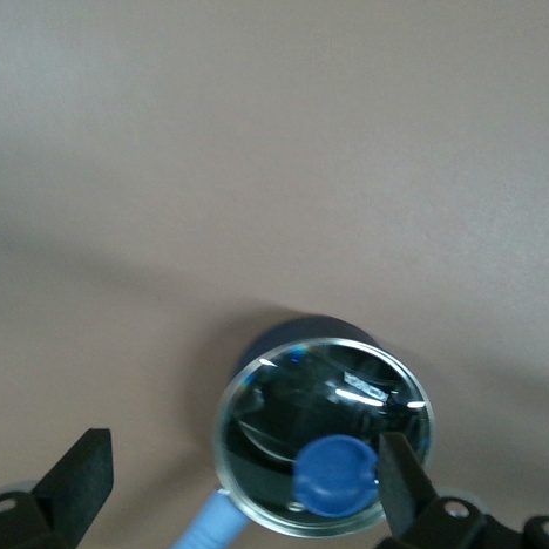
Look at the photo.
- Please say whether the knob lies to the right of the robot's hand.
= yes
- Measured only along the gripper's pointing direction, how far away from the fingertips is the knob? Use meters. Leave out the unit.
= 0.137
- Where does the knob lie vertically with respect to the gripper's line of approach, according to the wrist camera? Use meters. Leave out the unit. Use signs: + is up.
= -0.079
